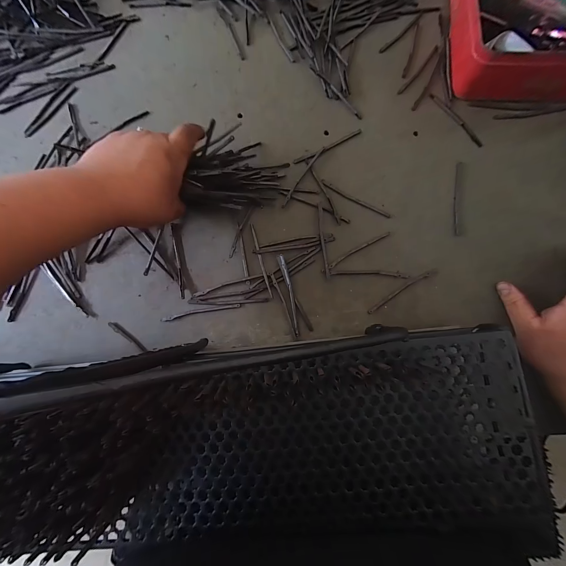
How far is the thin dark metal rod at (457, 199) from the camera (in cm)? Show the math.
Edges: (458, 161), (455, 235)
Real size ≈ 9.1 cm
Size in pixels = sqrt((458 - 455)^2 + (235 - 161)^2) = 74 px
Focal length ≈ 260 px
Distance = focal length * real size / size in pixels = 260 * 9.1 / 74 = 32.0 cm
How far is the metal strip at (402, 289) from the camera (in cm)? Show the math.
Edges: (367, 311), (435, 269)
Real size ≈ 9.6 cm
Size in pixels = sqrt((435 - 367)^2 + (311 - 269)^2) = 80 px
Distance = focal length * real size / size in pixels = 260 * 9.6 / 80 = 31.2 cm
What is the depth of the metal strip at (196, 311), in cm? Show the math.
Edges: (161, 320), (239, 303)
Real size ≈ 9.7 cm
Size in pixels = sqrt((239 - 161)^2 + (320 - 303)^2) = 80 px
Distance = focal length * real size / size in pixels = 260 * 9.7 / 80 = 31.5 cm
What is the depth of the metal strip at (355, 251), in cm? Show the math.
Edges: (329, 266), (388, 232)
Real size ≈ 8.4 cm
Size in pixels = sqrt((388 - 329)^2 + (266 - 232)^2) = 68 px
Distance = focal length * real size / size in pixels = 260 * 8.4 / 68 = 32.1 cm
